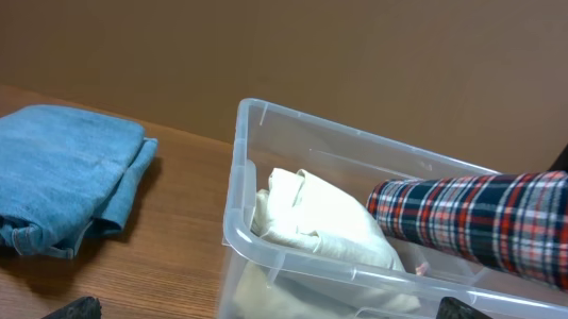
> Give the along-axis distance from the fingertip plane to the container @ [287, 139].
around 334 mm
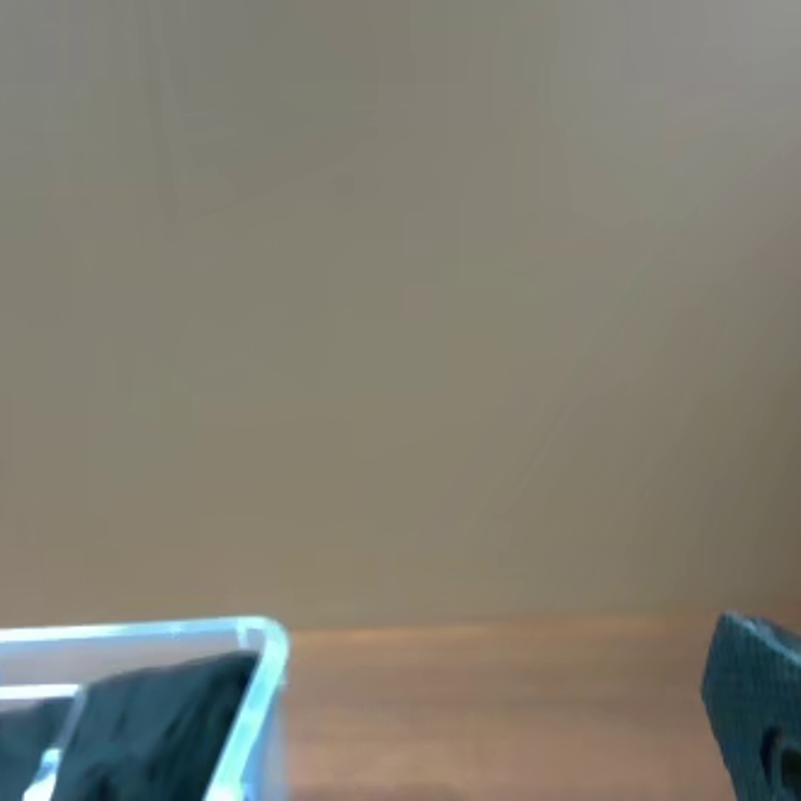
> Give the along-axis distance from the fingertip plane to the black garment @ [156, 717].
around 225 mm
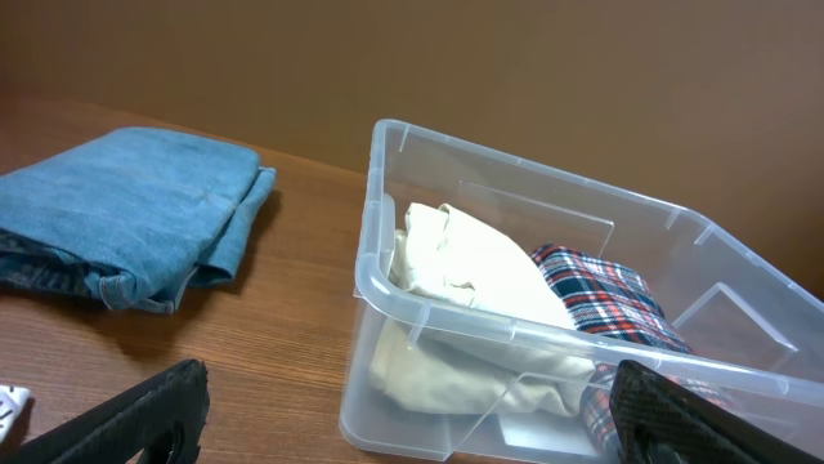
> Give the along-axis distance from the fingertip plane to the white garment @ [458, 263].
around 223 mm
